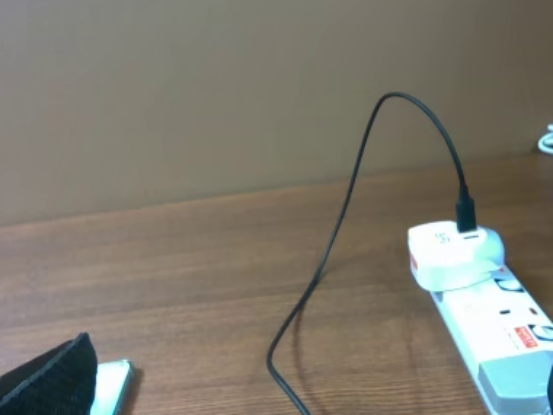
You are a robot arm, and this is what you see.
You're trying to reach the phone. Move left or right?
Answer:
Looks like left.
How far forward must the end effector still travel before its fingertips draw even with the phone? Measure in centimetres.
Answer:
Approximately 19.5cm.
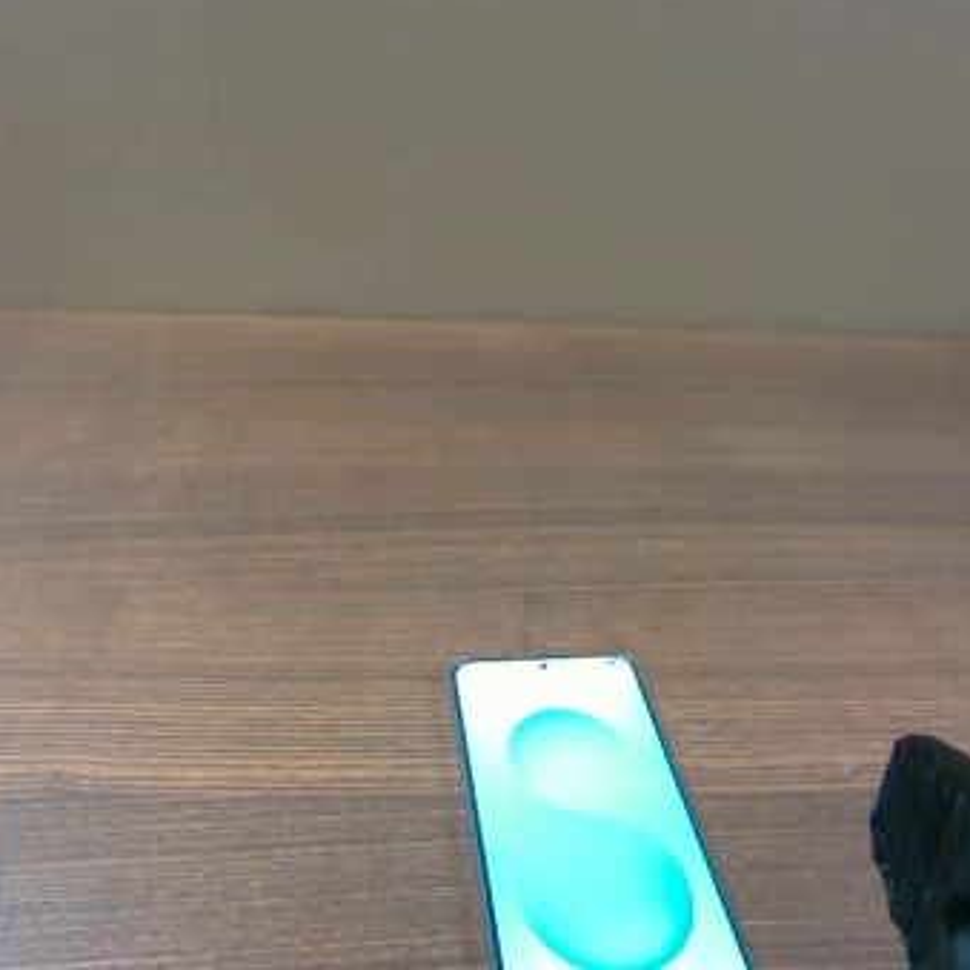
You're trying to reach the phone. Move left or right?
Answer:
Looks like right.
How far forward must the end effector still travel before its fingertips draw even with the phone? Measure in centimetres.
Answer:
Approximately 11.7cm.
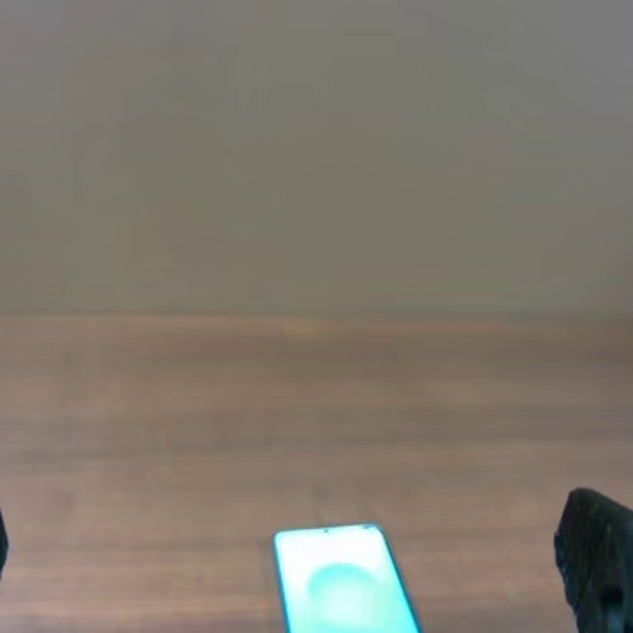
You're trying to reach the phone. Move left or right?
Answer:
Looks like right.
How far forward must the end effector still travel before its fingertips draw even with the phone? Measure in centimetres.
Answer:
Approximately 14.3cm.
